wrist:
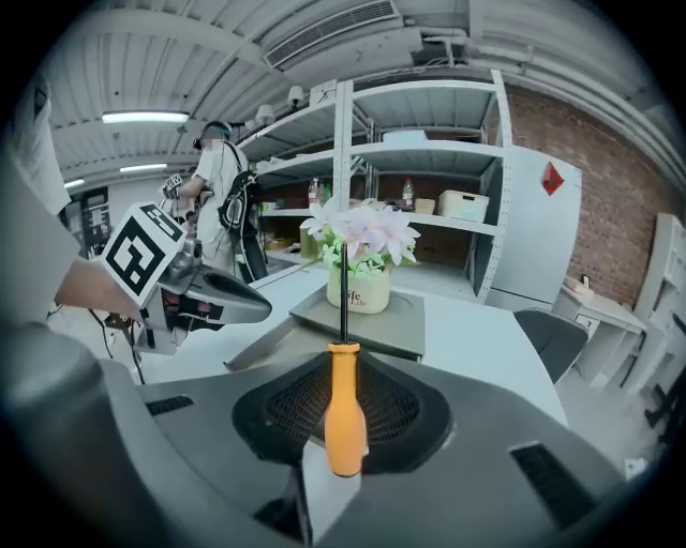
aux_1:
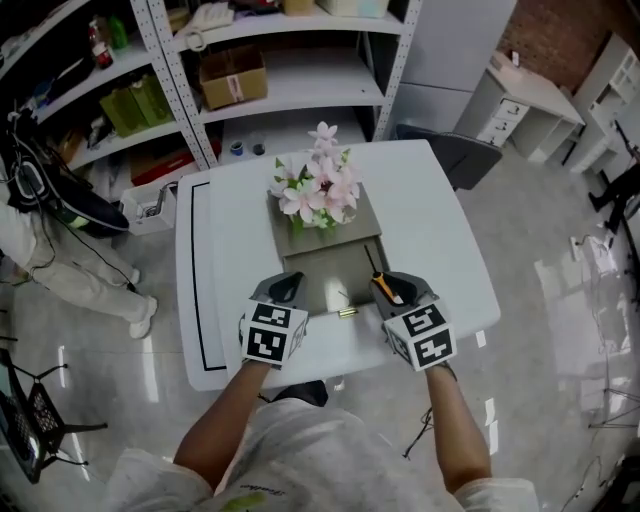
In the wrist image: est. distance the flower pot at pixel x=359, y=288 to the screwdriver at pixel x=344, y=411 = 196 mm.
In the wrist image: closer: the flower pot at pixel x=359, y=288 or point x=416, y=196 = The flower pot at pixel x=359, y=288.
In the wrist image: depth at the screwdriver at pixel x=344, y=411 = 94 mm.
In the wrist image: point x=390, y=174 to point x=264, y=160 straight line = 1887 mm.
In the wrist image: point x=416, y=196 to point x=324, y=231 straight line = 1424 mm.
